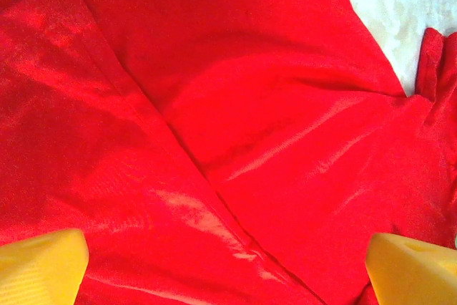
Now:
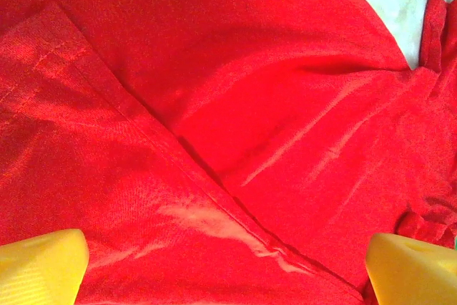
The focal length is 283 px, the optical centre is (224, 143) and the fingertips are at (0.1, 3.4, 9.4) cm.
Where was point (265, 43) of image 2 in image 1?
[263, 48]
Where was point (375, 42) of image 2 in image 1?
[370, 65]
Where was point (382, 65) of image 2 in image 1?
[377, 88]
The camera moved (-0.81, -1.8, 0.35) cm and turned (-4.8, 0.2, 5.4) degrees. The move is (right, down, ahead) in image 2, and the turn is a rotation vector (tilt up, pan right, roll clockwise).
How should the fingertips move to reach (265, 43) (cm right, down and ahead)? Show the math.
In image 1: (263, 48)
Lens distortion: small
Corrected for the turn = (263, 48) rotated by (4.8, -0.2, -5.4) degrees = (253, 18)
Shift in y = 18 - 43 = -25 px
Pixels from centre = 18 - 143 = -125 px
Depth = (focal length * move down - pixels from centre * move ahead) / shift = (283 * (-1.8) - (-125) * 0.35) / (-25) = (-509.4 - (-43.75)) / (-25) = -465.65 / (-25) = 18.6 cm
Right of the camera = (x - centre x) * depth / focal length = (265 - 224) * 18.6 / 283 = 2.7 cm
Down from the camera = (y - centre y) * depth / focal length = (43 - 143) * 18.6 / 283 = -6.6 cm
Offset = (right, down, depth) - fingertips = (2.7, -6.6, 18.6) - (0.1, 3.4, 9.4) = (2.6, -10.0, 9.2) cm
Between the fingers? no
